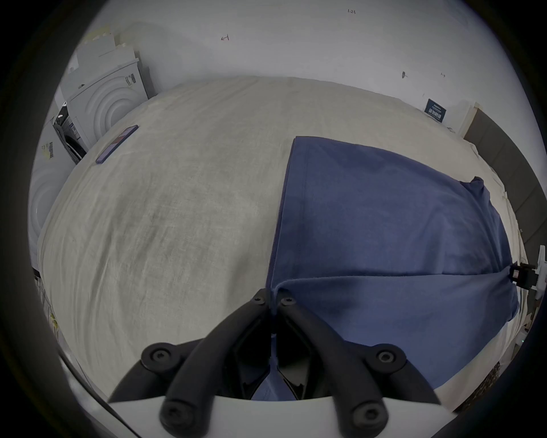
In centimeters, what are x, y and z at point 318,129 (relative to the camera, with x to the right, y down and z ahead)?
(7.4, -15.0, 23.7)

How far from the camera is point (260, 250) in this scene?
13.7 cm

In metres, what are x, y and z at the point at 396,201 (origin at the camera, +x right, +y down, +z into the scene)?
(0.145, -0.021, 0.155)

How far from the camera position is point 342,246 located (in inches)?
5.20

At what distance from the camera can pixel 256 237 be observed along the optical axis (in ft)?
0.469

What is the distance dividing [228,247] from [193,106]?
0.430m

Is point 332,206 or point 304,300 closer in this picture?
point 304,300

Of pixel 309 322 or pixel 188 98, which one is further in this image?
pixel 188 98

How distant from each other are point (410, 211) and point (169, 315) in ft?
0.899

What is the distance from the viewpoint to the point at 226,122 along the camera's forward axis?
25.4cm

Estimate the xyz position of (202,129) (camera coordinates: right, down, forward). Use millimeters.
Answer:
(-130, -163, 247)

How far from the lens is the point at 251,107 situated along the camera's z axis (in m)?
0.294

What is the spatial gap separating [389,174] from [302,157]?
0.400ft

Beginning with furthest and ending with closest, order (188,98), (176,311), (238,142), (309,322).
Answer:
1. (188,98)
2. (238,142)
3. (176,311)
4. (309,322)

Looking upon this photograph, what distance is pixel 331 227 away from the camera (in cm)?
14.1

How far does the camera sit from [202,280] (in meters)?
0.123

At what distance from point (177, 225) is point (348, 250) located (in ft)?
0.550

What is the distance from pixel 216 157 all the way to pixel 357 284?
8.58 inches

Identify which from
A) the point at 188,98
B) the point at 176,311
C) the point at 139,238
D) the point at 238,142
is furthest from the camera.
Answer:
the point at 188,98

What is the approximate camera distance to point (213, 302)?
0.373 ft

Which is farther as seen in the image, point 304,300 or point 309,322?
point 304,300

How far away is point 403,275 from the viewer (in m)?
0.116

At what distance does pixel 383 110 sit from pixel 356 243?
19.69 inches
